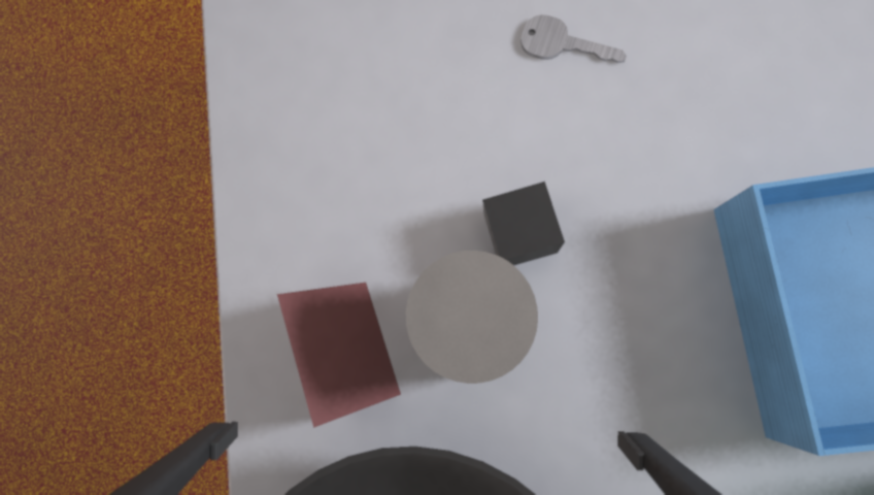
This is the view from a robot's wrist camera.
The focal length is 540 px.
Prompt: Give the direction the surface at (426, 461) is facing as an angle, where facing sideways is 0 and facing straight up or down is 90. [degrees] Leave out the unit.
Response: 28

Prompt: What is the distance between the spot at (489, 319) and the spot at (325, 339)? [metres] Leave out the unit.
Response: 0.09

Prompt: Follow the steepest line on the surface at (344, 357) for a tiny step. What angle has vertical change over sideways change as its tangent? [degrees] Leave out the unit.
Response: 55

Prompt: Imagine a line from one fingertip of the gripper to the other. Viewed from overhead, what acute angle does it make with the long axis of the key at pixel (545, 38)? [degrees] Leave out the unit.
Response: 19

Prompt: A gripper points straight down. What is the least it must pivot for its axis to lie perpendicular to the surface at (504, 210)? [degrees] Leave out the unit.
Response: 0

